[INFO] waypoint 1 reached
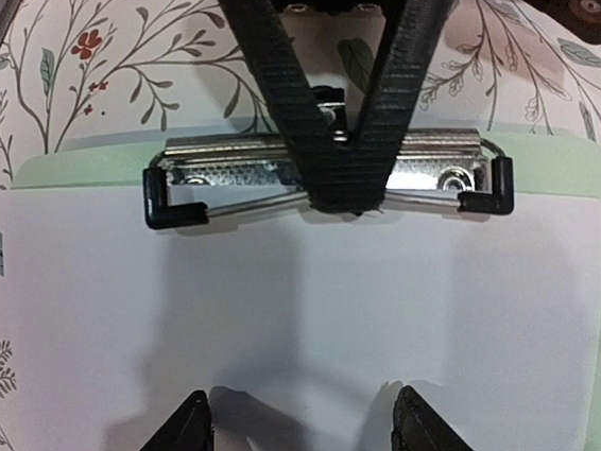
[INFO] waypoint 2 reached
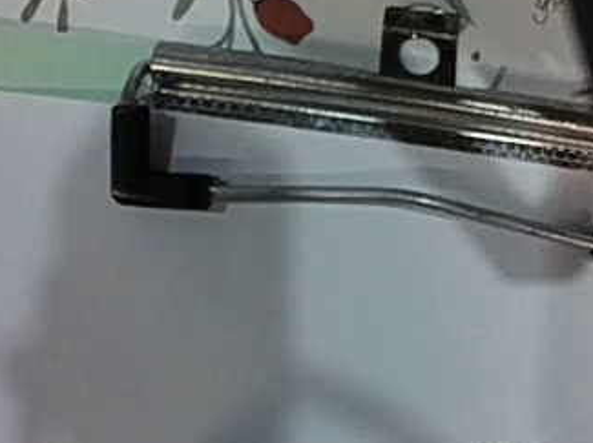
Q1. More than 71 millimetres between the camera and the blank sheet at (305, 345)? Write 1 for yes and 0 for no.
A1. 1

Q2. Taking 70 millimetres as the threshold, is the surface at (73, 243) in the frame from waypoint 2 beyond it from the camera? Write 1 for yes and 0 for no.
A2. 1

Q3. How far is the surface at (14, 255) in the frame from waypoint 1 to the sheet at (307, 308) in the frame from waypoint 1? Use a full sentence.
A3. The segment joining the surface at (14, 255) in the frame from waypoint 1 and the sheet at (307, 308) in the frame from waypoint 1 has a length of 112 millimetres.

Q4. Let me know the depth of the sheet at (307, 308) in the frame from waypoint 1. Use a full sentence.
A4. From where the picture was taken, the sheet at (307, 308) in the frame from waypoint 1 is about 103 millimetres away.

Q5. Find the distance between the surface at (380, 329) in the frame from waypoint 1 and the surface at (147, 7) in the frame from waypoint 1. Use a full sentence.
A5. A string stretched from the surface at (380, 329) in the frame from waypoint 1 to the surface at (147, 7) in the frame from waypoint 1 would measure 154 millimetres.

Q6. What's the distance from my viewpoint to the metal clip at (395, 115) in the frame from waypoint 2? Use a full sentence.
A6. Along the camera's viewing axis, the metal clip at (395, 115) in the frame from waypoint 2 is 98 millimetres out.

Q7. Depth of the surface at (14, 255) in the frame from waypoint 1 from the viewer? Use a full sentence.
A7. In camera coordinates, the surface at (14, 255) in the frame from waypoint 1 has a depth of 108 millimetres.

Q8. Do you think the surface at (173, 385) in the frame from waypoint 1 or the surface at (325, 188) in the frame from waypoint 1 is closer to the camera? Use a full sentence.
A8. Of the surface at (325, 188) in the frame from waypoint 1 and the surface at (173, 385) in the frame from waypoint 1, the one nearer the lens is the surface at (325, 188) in the frame from waypoint 1.

